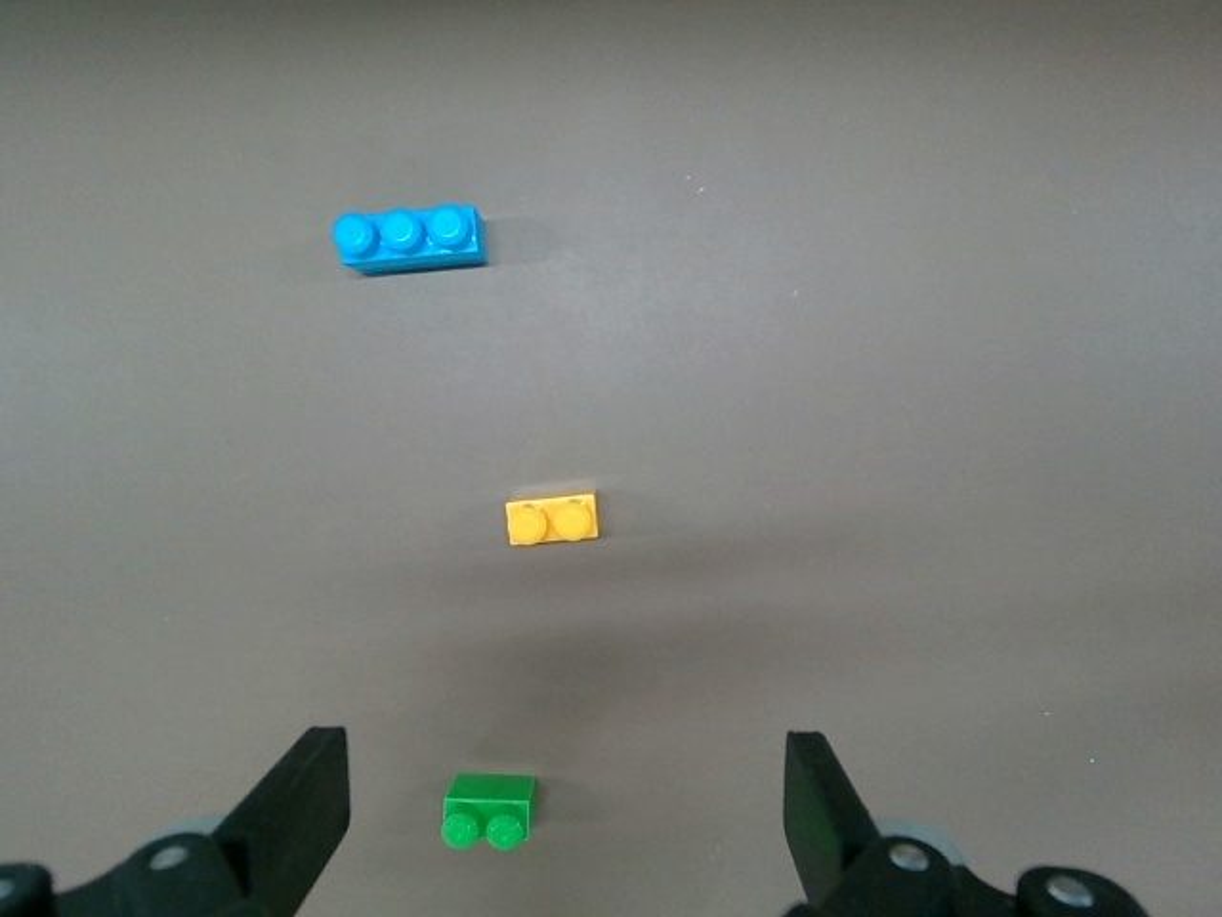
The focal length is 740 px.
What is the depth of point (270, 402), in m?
0.544
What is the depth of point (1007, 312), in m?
0.540
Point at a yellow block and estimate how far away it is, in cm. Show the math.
Location: (545, 520)
Opposite edges: (506, 524), (596, 515)
Span in the image = sqrt((596 - 506)**2 + (524 - 515)**2) = 90 px
Real span ~ 6.2 cm
Distance = focal length * real span / span in the image = 740 * 6.2 / 90 = 51.0 cm
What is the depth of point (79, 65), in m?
0.519
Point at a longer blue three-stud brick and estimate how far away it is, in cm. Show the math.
Location: (443, 237)
Opposite edges: (337, 245), (484, 233)
Span in the image = sqrt((484 - 337)**2 + (245 - 233)**2) = 147 px
Real span ~ 9.7 cm
Distance = focal length * real span / span in the image = 740 * 9.7 / 147 = 48.8 cm
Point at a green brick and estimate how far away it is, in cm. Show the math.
Location: (489, 807)
Opposite edges: (444, 809), (532, 813)
Span in the image = sqrt((532 - 444)**2 + (813 - 809)**2) = 88 px
Real span ~ 6.3 cm
Distance = focal length * real span / span in the image = 740 * 6.3 / 88 = 53.0 cm
